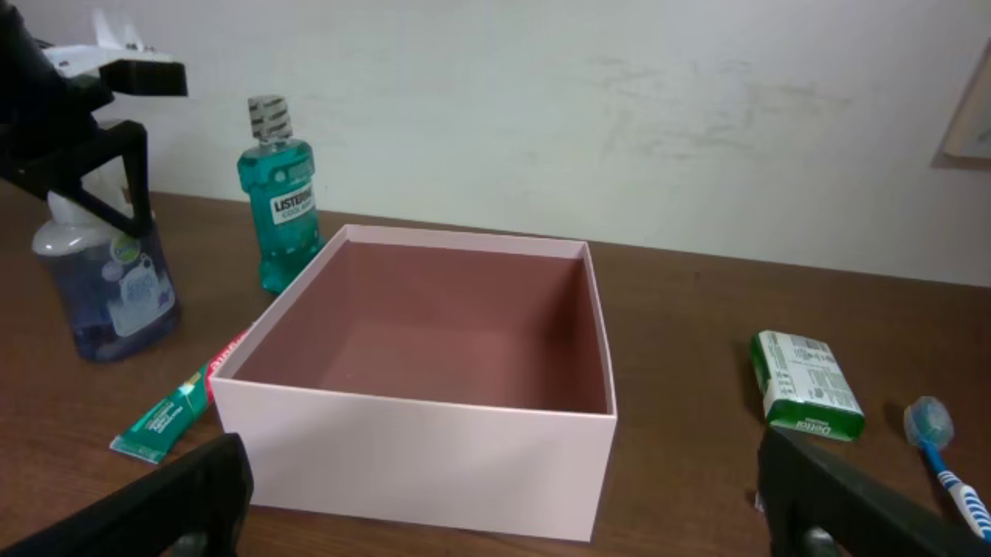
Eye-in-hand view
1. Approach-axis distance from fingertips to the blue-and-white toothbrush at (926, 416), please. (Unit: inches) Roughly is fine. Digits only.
8
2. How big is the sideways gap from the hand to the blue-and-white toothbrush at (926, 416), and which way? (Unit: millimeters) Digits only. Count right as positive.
293
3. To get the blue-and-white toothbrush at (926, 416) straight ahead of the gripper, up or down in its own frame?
down
